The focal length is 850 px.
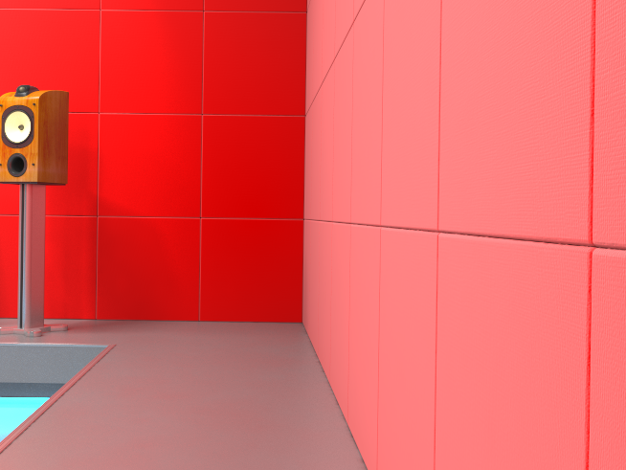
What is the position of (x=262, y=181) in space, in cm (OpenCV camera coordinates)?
(-24, -26, 409)

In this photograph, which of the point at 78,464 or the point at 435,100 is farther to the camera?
the point at 78,464

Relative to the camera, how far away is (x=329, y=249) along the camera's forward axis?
2.69 meters

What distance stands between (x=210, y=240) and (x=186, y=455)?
231cm

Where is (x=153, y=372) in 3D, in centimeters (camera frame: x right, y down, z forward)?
(-52, 45, 274)

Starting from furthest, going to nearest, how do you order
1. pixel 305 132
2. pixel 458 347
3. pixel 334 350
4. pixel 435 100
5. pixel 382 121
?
pixel 305 132 > pixel 334 350 > pixel 382 121 > pixel 435 100 > pixel 458 347

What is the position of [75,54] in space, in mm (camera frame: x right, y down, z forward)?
(-1148, -874, 4010)

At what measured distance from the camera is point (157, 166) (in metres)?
4.05

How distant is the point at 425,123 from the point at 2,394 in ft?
9.16

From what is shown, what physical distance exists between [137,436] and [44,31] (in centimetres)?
265

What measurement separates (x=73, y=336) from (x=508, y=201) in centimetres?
297

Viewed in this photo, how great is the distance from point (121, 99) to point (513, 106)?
3462mm

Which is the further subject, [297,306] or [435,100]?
[297,306]

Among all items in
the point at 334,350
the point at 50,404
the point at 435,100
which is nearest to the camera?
the point at 435,100

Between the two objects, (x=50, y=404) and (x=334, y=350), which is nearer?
(x=50, y=404)

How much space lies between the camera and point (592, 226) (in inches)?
24.1

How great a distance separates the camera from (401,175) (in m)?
1.39

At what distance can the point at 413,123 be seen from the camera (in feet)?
4.23

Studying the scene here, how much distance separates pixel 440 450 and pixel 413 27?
2.06 ft

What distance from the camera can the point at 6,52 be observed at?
3.99 meters

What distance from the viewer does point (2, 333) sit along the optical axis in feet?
11.5

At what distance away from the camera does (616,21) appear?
57cm

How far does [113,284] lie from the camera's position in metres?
4.05
